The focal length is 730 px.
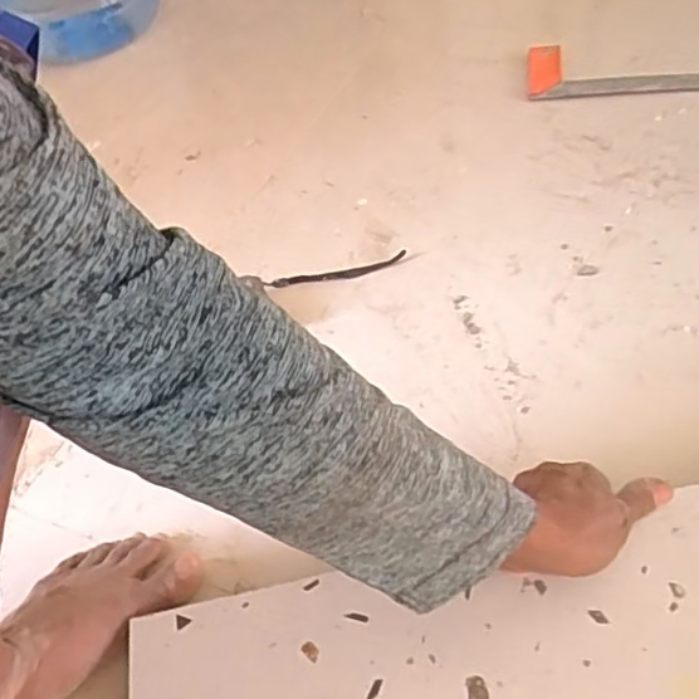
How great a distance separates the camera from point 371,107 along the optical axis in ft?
3.494

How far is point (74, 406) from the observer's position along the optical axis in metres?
0.264

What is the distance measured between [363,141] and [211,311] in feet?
2.476

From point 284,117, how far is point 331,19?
1.253 ft

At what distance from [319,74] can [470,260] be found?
1.839 ft

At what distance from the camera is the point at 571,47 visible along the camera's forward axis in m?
1.103

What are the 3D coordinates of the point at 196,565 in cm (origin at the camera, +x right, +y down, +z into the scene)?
(-11.6, 16.4, 54.8)

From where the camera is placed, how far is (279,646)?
48.5cm

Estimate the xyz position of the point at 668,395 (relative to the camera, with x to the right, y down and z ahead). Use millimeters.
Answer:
(272, 39, 626)

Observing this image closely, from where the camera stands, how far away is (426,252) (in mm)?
808

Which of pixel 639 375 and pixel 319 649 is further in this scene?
pixel 639 375

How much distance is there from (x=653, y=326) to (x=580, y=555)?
0.313 meters

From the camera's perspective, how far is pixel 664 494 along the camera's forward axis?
50.8 centimetres

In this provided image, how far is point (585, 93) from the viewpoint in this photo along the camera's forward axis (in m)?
1.015

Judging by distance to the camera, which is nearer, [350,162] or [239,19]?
[350,162]

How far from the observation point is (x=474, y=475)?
39.4 cm

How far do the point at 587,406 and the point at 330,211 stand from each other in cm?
41.1

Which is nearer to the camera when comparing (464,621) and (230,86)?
(464,621)

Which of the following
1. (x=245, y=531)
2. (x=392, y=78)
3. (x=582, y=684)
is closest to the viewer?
(x=582, y=684)

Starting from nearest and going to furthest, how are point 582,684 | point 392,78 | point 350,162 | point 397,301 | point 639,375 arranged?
1. point 582,684
2. point 639,375
3. point 397,301
4. point 350,162
5. point 392,78

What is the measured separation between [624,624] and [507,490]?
14.4 cm

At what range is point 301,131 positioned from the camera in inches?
40.63

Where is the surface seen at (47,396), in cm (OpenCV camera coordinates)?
(-10.8, 1.7, 25.8)
